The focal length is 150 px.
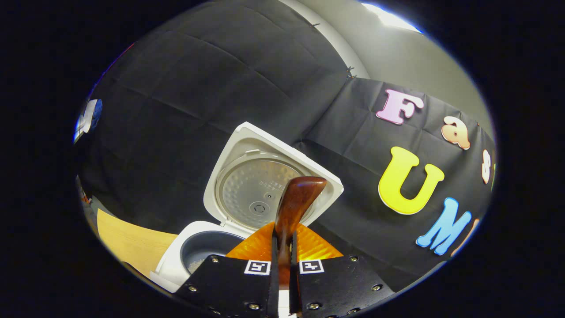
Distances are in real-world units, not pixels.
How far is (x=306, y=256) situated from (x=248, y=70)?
2.835ft

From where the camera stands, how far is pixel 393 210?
0.456 meters

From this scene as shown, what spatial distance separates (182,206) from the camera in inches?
29.65

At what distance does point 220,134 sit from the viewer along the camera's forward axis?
0.755 m

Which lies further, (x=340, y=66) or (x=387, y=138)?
(x=340, y=66)

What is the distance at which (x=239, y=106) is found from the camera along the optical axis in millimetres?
708

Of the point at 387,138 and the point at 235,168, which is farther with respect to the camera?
the point at 387,138

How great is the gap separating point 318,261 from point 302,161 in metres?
0.162

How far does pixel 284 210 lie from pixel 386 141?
29.87 inches

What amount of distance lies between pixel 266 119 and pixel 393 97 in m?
0.887

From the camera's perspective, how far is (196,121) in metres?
0.642

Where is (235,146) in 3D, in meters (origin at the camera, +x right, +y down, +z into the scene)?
(-0.068, -0.023, 0.193)

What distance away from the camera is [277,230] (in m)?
0.109

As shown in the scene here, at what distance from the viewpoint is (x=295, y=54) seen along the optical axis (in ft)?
2.245

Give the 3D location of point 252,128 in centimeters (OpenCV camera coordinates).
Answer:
(-4.3, -5.3, 19.4)

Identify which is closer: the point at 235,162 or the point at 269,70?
the point at 235,162

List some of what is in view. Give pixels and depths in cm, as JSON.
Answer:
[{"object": "lid", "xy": [260, 185], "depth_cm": 22.5}, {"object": "pot", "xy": [205, 251], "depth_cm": 36.1}]

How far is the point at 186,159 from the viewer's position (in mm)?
689
